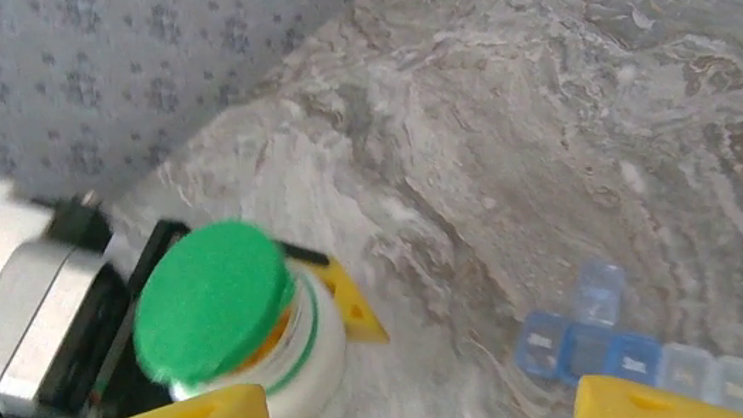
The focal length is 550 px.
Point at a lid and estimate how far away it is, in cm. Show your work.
Pixel: (217, 295)
Endpoints: (152, 377), (263, 234)
Size in pixels = √((263 - 152)² + (377 - 234)²) = 181 px
Actual size ≈ 4.0 cm
Depth = focal length · actual size / size in pixels = 550 · 4.0 / 181 = 12.2 cm
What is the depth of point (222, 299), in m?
0.125
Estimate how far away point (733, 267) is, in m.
0.368
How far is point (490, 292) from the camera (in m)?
0.417
